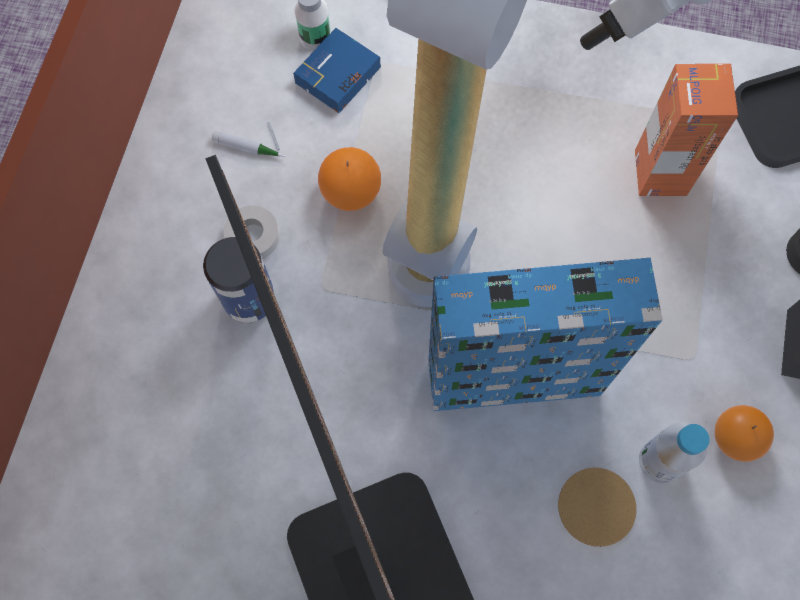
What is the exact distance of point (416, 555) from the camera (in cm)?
105.4

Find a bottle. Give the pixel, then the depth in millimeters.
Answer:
[674, 452], 985 millimeters

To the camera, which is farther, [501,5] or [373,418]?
[373,418]

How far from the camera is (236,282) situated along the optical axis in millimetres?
1045

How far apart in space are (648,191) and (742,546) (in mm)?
443

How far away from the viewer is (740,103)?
48.40 inches

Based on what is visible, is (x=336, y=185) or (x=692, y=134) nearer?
(x=692, y=134)

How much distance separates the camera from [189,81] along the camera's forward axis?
1271mm

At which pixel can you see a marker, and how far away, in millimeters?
[243, 144], 1222 millimeters

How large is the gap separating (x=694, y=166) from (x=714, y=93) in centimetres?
12.3

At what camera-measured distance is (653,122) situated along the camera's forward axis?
44.57 inches

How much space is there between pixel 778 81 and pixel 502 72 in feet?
1.208

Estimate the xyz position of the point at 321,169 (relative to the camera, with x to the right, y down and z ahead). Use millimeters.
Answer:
(-97, -161, 1160)

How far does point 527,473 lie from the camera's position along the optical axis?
1093 mm

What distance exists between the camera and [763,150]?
1.206 metres

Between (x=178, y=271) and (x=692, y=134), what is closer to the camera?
(x=692, y=134)

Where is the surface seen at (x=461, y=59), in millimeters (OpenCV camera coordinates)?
(48, -188, 734)

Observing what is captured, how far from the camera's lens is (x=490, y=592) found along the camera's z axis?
3.444 feet

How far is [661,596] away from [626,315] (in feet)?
1.265
